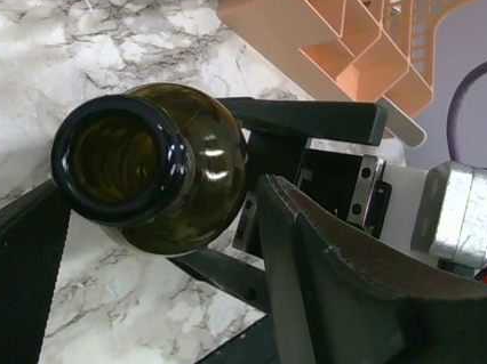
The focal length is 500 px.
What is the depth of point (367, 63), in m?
0.603
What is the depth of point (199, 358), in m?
0.412
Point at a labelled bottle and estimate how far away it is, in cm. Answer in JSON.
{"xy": [112, 151], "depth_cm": 13.0}
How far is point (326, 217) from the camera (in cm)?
10.5
